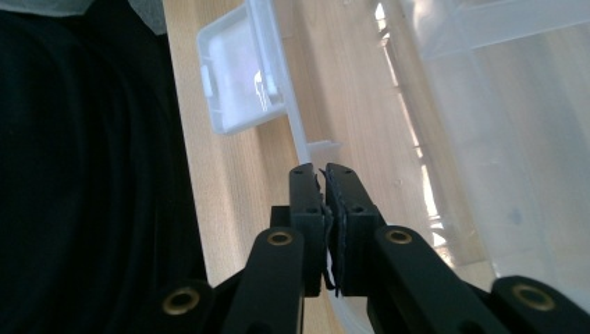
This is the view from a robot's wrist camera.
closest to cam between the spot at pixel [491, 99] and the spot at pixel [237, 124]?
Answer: spot at pixel [237, 124]
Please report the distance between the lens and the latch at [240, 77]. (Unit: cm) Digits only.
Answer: 17.7
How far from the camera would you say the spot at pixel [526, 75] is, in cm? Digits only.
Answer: 24.9
